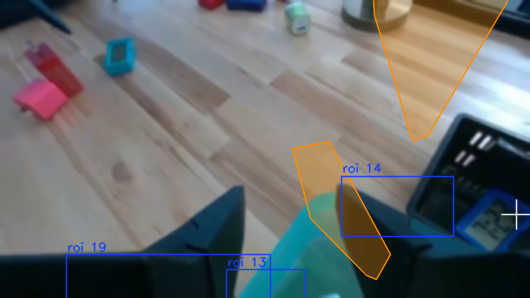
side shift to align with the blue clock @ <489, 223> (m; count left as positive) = -0.162
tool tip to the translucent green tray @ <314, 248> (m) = 0.136
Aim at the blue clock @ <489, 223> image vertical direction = down
